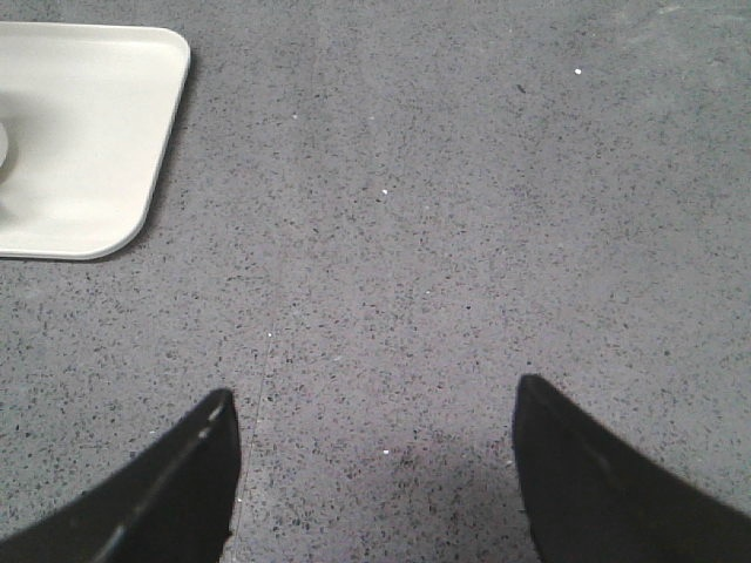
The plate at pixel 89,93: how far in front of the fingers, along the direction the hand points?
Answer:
14.4 in
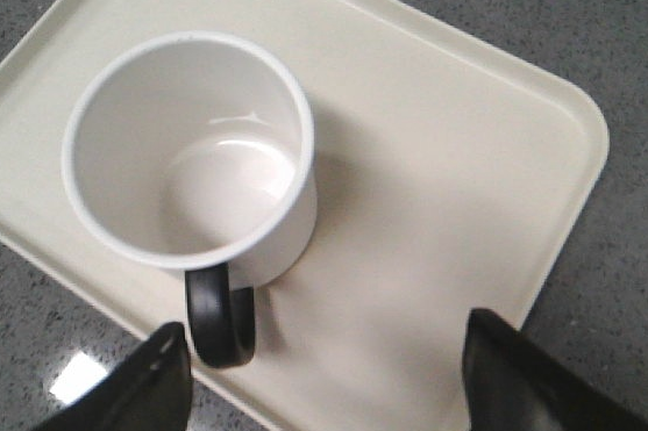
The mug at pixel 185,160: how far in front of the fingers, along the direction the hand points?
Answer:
7.6 in
